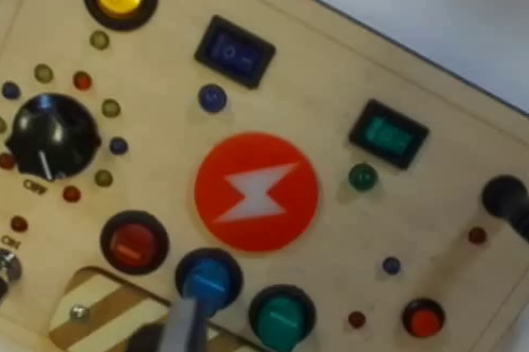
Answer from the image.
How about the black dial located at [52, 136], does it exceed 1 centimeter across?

yes

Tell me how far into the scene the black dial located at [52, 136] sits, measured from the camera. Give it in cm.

23.7

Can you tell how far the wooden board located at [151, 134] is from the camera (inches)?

9.7

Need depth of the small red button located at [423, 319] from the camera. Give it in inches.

10.1

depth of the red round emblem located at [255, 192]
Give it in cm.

24.9

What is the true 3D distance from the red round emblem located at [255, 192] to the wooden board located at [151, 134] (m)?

0.037

